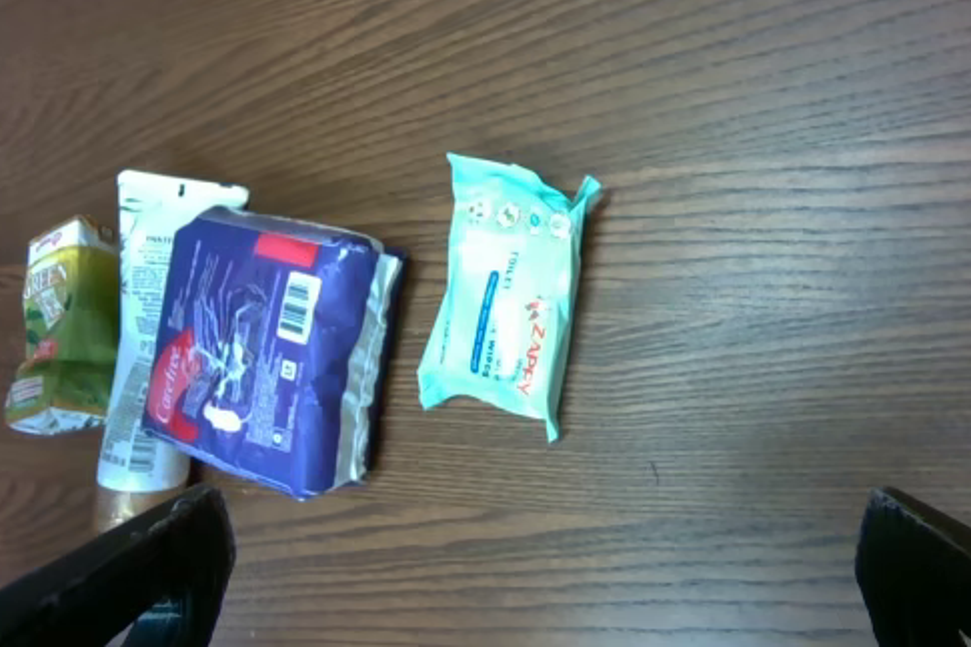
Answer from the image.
1. Which object, the barcode at x=303, y=285 or the green packet at x=59, y=393, has more distance to the camera? Reply in plain English.
Of the barcode at x=303, y=285 and the green packet at x=59, y=393, the one sitting further away is the green packet.
2. I need the actual distance from the barcode at x=303, y=285 to the purple pack at x=277, y=317, not the on-screen one. Reply in plain English.
Measured point to point, the barcode at x=303, y=285 and the purple pack at x=277, y=317 are 2.1 cm apart.
3. What is the maximum extent of the green packet at x=59, y=393? Reply in plain English.
The estimate for the length of the green packet at x=59, y=393 is 13.6 cm.
4. I'm curious how wide the purple pack is. Reply in plain English.
The purple pack measures 12.4 cm across.
5. What's the green packet at x=59, y=393's width? Reply in plain English.
The width of the green packet at x=59, y=393 is 6.0 cm.
6. Estimate the camera's range to the purple pack. Reply in plain English.
Along the camera's viewing axis, the purple pack is 31.6 cm out.
7. Please report the distance between the lens and the teal packet at x=495, y=355. Reply in plain English.
From where the picture was taken, the teal packet at x=495, y=355 is about 30.5 cm away.
